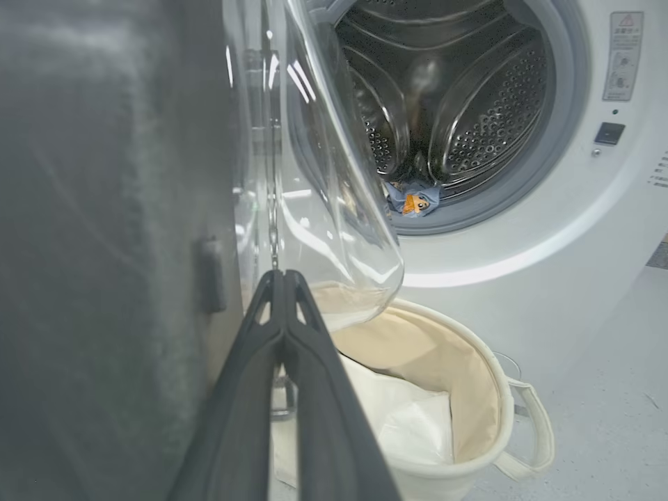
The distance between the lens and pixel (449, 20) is 0.616 m.
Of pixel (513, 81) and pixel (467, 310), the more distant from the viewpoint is pixel (513, 81).
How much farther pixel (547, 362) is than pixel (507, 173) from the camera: 0.107 m.
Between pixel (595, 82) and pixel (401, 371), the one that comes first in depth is pixel (595, 82).
